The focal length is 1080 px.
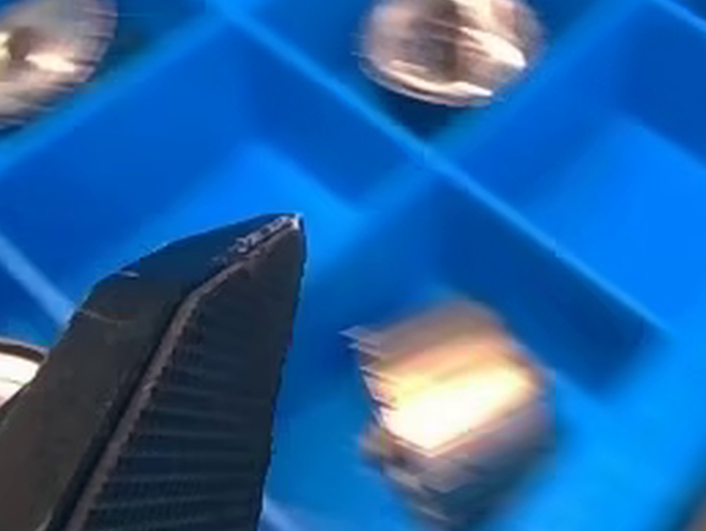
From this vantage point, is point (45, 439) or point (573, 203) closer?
point (45, 439)

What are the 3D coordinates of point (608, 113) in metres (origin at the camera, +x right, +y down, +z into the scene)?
(0.054, -0.032, 0.223)

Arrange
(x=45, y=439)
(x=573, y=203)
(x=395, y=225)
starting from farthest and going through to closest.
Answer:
(x=573, y=203) > (x=395, y=225) > (x=45, y=439)

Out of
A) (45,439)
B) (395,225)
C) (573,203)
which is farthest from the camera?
(573,203)

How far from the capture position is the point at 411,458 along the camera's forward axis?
168mm

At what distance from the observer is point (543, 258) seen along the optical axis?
17.9 centimetres

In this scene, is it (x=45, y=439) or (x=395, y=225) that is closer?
(x=45, y=439)

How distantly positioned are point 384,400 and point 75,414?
0.333 feet

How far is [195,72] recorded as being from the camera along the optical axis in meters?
0.21

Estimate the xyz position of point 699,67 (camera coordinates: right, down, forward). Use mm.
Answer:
(68, -39, 203)

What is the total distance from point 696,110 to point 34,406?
6.62 inches

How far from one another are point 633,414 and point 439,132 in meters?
0.09

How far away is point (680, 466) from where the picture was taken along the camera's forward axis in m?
0.14

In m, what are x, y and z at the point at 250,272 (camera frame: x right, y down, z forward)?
(-0.008, 0.000, 0.092)

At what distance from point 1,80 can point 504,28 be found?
3.92 inches

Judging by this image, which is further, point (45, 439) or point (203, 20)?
point (203, 20)

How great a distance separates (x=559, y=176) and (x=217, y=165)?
71 millimetres

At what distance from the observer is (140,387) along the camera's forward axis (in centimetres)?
7.5

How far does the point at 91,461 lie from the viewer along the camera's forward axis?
0.07 meters

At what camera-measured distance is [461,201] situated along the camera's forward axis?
7.35 inches

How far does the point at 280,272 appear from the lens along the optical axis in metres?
0.10

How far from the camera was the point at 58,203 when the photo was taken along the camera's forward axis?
0.670 feet

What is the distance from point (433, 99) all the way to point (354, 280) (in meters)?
0.05
